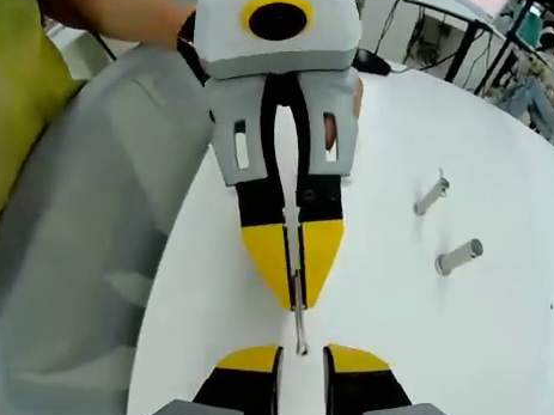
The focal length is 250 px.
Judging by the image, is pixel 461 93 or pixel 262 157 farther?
pixel 461 93

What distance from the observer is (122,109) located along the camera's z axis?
0.784ft

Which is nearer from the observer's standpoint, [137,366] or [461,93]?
[137,366]

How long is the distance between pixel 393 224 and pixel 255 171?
208 millimetres

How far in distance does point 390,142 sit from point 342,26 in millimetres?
275

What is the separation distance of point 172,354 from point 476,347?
0.339 m

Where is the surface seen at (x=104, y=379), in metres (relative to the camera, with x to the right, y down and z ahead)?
(-0.192, 0.176, 0.178)

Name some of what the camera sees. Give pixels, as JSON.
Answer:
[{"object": "cotter pin", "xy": [300, 331]}]

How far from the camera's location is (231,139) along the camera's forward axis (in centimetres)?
12.4

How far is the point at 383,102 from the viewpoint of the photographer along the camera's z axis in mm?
376

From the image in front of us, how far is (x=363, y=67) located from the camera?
16.18 inches

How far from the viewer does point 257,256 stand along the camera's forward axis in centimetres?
12.1

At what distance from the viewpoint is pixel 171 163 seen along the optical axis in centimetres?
34.0

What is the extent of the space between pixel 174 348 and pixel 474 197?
42.9 centimetres

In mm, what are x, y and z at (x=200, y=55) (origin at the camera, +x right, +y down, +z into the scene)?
(-36, -72, 100)

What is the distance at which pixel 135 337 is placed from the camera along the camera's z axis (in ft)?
0.761

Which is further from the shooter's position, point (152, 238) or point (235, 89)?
point (152, 238)

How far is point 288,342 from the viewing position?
0.693ft
